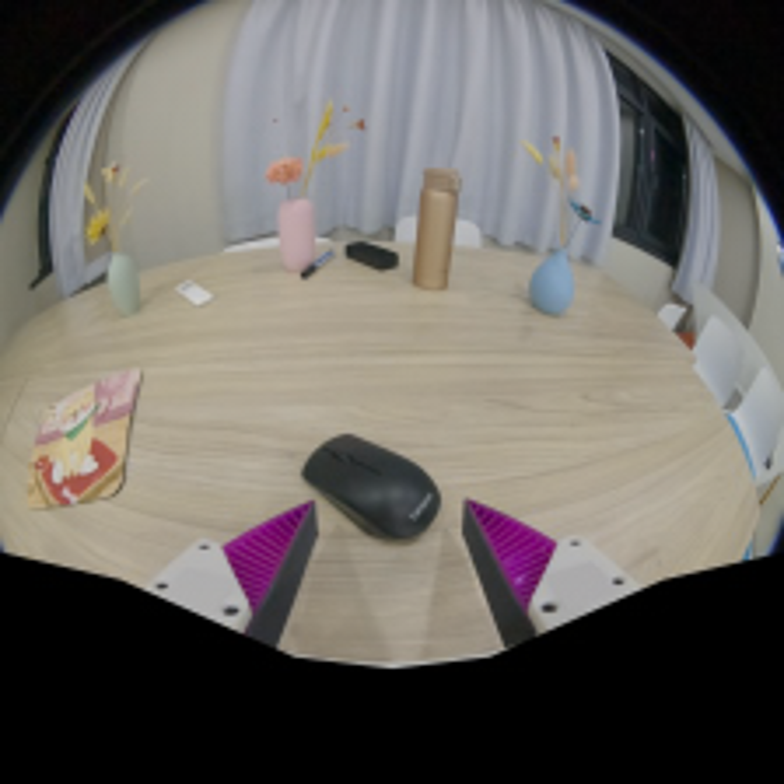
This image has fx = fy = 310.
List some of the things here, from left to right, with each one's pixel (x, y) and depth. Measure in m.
white card: [187, 288], 0.485 m
white card: [201, 579], 0.070 m
pink vase: [295, 222], 0.476 m
black case: [365, 253], 0.580 m
black computer mouse: [376, 488], 0.199 m
brown bottle: [442, 187], 0.394 m
white chair: [467, 232], 1.087 m
blue vase: [551, 288], 0.456 m
white card: [579, 579], 0.070 m

